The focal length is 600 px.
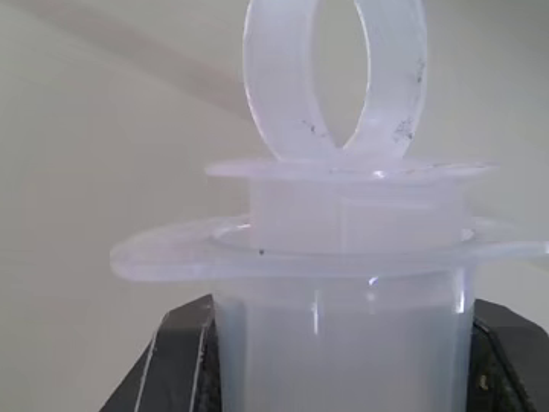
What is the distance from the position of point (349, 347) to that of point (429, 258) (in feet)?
0.048

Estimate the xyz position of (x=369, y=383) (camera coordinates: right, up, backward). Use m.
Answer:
(0.012, -0.022, -0.074)

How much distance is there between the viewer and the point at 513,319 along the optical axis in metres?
0.079

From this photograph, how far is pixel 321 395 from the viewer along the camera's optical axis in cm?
7.5

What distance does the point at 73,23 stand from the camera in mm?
209

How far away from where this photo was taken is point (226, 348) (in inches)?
3.11

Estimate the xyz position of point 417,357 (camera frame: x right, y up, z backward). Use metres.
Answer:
(0.018, -0.019, -0.075)

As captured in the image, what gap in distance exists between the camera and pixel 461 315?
78 mm

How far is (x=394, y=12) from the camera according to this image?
85 mm

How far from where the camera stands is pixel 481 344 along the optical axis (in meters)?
0.077

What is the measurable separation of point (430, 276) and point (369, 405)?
18 millimetres

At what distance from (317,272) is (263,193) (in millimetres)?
13

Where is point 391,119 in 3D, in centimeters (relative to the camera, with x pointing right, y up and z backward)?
(1.6, 1.1, -8.5)

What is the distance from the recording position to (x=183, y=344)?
0.246 ft

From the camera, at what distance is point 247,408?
0.256 feet
